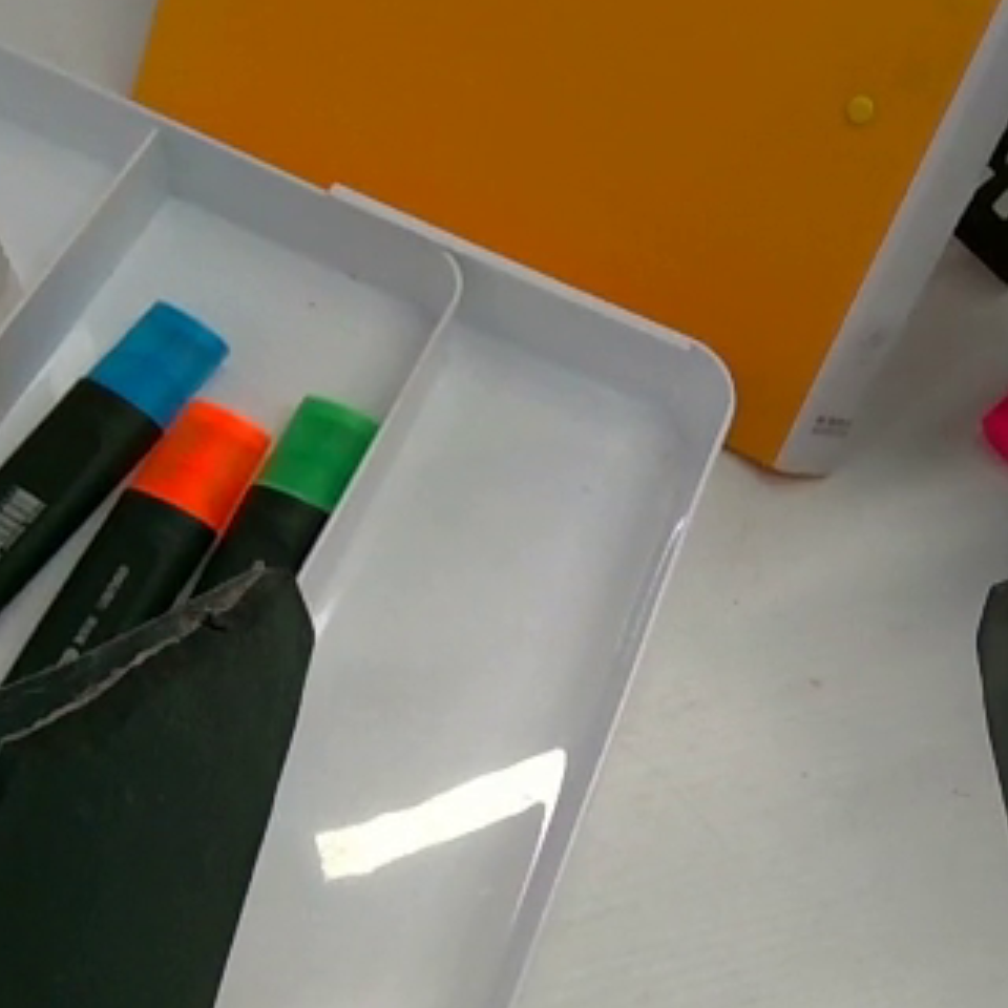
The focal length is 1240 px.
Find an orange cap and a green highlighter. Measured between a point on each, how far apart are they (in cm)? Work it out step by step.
Orange cap: at (206, 461), depth ~ 34.0 cm
Green highlighter: at (288, 502), depth ~ 34.0 cm
Difference across the image ~ 2.5 cm
Depth difference = 34.0 - 34.0 = 0.0 cm
Straight-line distance = sqrt(difference across the image**2 + depth difference**2) = sqrt(2.5**2 + 0.0**2) = 2.5 cm
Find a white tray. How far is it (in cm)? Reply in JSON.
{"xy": [486, 578], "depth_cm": 36.7}
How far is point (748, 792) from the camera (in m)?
0.363
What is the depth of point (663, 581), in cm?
34.9
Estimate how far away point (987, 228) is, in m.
0.465
